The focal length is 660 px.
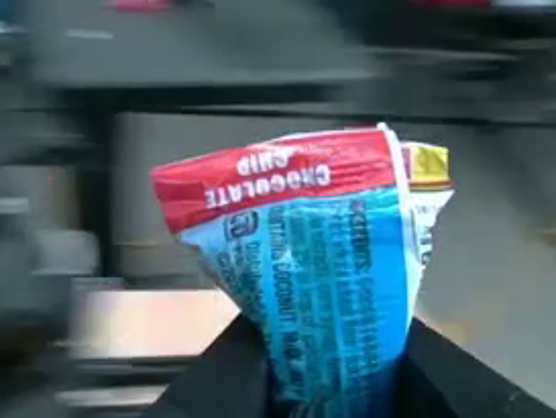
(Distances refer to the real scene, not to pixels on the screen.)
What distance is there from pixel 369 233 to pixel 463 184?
8.861 feet

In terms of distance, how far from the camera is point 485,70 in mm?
3244

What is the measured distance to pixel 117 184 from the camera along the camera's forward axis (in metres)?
0.87

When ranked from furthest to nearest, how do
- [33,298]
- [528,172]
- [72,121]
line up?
1. [528,172]
2. [72,121]
3. [33,298]

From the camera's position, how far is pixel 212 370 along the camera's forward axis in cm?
8.0

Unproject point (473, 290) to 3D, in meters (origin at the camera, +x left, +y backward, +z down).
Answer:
(-0.631, -2.142, 0.264)

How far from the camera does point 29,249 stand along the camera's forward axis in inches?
14.06

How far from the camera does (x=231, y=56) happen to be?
936mm

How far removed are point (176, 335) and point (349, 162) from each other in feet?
1.94

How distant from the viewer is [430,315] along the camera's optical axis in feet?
6.61

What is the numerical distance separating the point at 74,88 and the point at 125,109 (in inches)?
2.65

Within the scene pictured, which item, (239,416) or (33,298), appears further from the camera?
(33,298)

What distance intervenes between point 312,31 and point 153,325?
585 mm

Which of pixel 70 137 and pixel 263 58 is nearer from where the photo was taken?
pixel 70 137

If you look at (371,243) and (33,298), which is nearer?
(371,243)

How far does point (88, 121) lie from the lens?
32.24 inches

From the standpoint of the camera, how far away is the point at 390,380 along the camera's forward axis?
0.281 feet

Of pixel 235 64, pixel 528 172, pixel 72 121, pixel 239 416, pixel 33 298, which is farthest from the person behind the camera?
pixel 528 172

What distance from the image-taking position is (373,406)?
86 millimetres

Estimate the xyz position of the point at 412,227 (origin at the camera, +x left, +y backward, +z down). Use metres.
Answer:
(-0.017, -0.085, 0.002)

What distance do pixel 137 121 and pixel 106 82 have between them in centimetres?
6.4

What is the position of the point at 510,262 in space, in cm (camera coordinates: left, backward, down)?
(-80.1, -229.4, 18.4)
